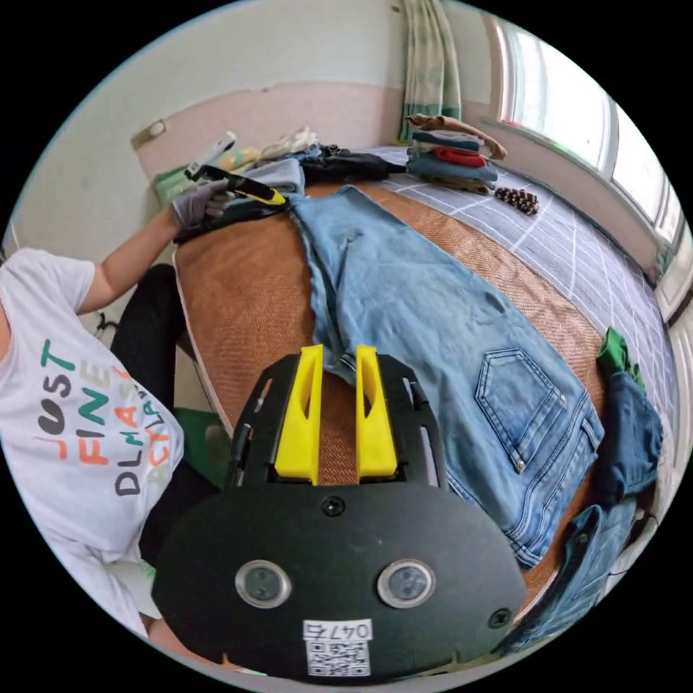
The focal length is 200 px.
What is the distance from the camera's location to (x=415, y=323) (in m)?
0.391

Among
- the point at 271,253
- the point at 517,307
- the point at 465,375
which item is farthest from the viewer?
the point at 271,253

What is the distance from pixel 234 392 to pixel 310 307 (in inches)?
9.90

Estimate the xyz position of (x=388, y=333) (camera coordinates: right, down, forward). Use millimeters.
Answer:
(74, -40, 378)

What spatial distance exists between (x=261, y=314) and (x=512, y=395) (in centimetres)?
57.7

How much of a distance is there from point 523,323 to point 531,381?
0.171m

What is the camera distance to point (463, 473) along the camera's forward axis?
26.3 cm

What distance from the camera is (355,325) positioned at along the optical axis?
1.291 ft

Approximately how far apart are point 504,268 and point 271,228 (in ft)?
2.781

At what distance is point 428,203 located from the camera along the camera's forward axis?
71.7 centimetres

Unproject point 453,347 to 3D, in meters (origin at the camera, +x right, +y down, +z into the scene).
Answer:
(0.207, -0.014, 0.374)

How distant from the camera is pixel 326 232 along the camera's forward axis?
568 millimetres

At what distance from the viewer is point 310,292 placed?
477 mm

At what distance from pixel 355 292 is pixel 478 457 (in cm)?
39.4

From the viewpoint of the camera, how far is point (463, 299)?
43.0 cm

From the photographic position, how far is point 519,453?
262 mm

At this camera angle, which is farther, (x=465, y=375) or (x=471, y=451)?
(x=465, y=375)

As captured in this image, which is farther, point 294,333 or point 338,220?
point 338,220

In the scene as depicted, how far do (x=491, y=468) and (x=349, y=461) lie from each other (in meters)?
0.238

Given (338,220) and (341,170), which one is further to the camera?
(341,170)

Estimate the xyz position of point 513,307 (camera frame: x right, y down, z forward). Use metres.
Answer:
(0.448, -0.127, 0.441)

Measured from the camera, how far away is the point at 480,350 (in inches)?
14.59

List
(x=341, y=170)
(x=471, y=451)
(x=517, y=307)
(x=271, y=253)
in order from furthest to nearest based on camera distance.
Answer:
(x=341, y=170) → (x=271, y=253) → (x=517, y=307) → (x=471, y=451)
